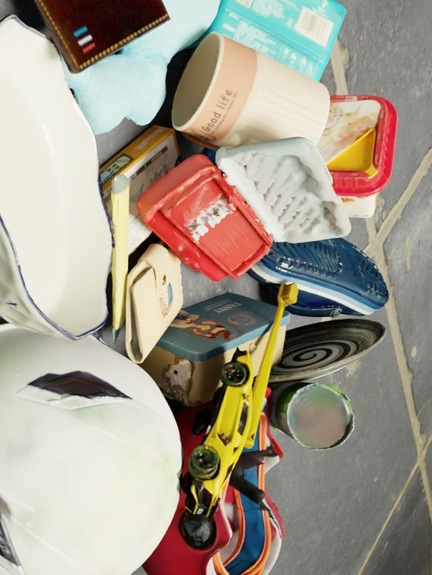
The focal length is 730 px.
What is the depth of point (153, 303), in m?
0.66
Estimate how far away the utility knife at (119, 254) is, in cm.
60.6
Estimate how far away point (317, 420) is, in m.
0.82
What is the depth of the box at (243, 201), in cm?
65.6
